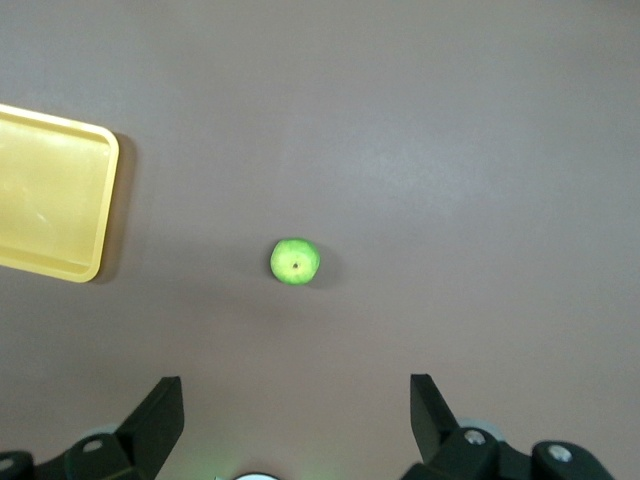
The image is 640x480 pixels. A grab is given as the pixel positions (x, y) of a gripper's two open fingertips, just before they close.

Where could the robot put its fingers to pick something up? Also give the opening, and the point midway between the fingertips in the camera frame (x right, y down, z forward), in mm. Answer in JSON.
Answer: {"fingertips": [[272, 243], [318, 276]], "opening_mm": 90, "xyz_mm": [-43, 29, 627]}

